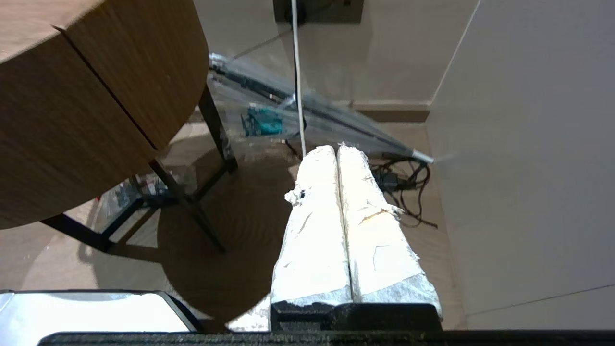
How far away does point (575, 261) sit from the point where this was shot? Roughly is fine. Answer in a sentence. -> Measured from the camera, point (575, 261) is 14 in away.
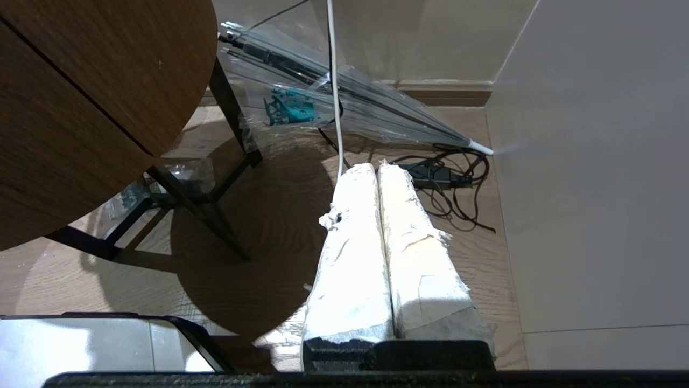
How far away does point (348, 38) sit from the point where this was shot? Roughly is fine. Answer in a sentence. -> Measured from the camera, point (348, 38) is 26 in away.
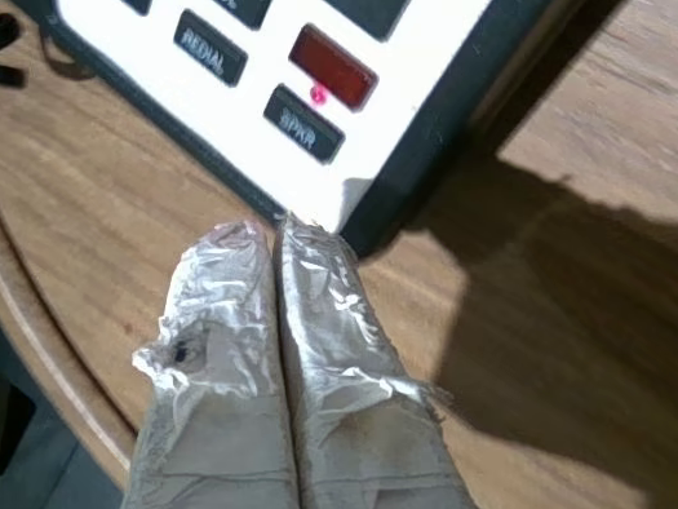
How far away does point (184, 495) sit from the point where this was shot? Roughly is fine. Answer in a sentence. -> Measured from the camera, point (184, 495) is 3 in away.
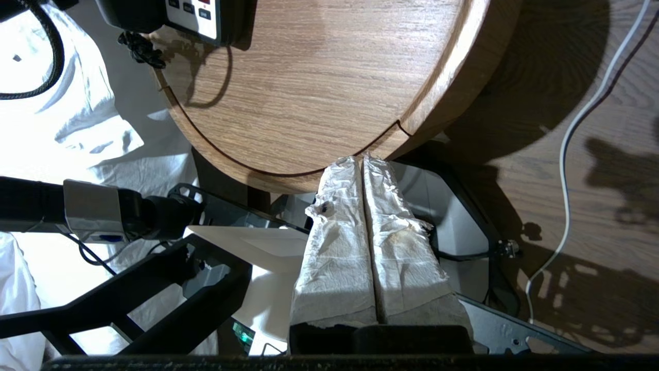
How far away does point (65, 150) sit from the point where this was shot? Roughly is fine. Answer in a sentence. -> Measured from the camera, point (65, 150) is 25 in away.
